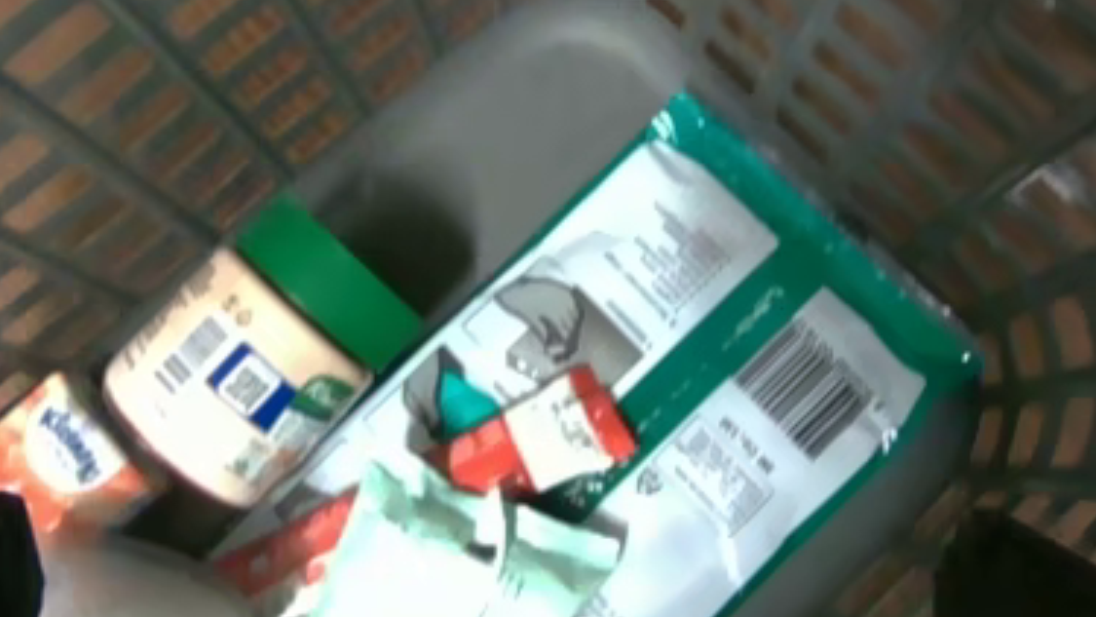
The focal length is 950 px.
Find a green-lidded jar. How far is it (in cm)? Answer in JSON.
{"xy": [238, 378], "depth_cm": 28.2}
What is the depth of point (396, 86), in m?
0.351
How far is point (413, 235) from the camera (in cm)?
35.7
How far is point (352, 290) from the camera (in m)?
0.291
